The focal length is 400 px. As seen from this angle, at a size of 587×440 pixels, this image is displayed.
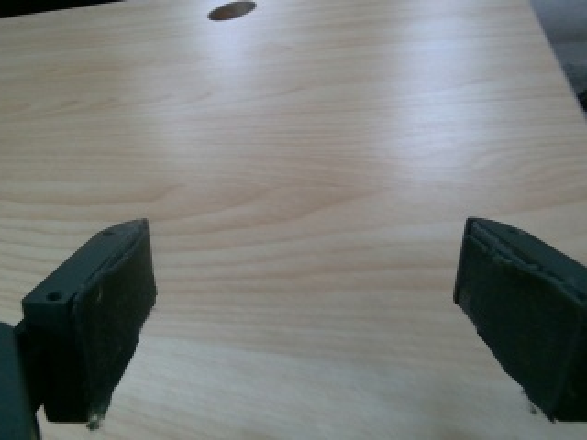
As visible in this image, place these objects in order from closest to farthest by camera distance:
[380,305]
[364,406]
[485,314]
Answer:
1. [485,314]
2. [364,406]
3. [380,305]

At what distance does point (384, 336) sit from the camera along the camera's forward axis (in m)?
0.14

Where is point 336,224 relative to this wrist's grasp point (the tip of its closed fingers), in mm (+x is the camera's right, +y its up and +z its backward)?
(16, 4, -67)

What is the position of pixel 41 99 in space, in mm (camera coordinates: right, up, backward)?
(-212, 101, -323)

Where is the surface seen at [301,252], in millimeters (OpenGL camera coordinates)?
(3, -14, -171)

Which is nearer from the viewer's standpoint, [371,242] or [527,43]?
[371,242]

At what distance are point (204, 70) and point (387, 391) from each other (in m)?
0.27

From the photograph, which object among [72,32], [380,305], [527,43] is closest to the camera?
[380,305]

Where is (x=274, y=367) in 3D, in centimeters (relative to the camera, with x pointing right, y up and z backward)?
(-0.7, -5.1, -13.8)

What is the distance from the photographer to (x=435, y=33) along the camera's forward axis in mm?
288

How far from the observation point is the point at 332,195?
0.19 meters

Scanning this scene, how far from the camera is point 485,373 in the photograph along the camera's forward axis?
0.13m

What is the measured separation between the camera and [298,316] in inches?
5.92

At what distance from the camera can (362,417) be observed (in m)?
0.12

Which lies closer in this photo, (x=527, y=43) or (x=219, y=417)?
(x=219, y=417)

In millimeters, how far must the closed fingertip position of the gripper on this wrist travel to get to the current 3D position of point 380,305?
53

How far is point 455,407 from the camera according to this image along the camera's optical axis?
0.12 metres

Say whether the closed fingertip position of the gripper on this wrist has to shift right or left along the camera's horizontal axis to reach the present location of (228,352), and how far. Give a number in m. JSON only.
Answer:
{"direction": "left", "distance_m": 0.027}

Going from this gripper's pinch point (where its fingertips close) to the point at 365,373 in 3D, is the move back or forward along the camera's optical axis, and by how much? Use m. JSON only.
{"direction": "forward", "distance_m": 0.020}

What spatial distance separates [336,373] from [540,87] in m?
0.20

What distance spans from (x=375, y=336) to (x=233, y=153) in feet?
0.44

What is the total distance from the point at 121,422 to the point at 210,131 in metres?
0.17

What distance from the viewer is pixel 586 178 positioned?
0.18 meters

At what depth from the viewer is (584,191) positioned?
0.564 ft

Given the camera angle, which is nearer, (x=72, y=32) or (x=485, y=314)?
(x=485, y=314)

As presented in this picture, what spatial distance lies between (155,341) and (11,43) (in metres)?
0.48

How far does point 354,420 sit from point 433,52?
240 millimetres
